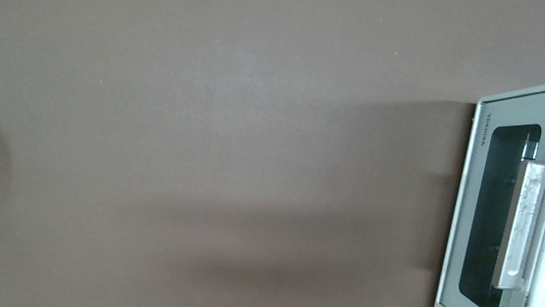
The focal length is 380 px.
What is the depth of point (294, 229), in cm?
57.1
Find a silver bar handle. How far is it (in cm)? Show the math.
Pixel: (508, 277)
Edges: (505, 288), (538, 162)
Apparent size = sqrt((538 - 505)**2 + (288 - 162)**2) = 130 px
Physical size ~ 13.4 cm
Distance from the camera = focal length * physical size / apparent size = 380 * 13.4 / 130 = 39.2 cm
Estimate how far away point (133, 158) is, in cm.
54.5
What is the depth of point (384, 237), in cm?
57.8
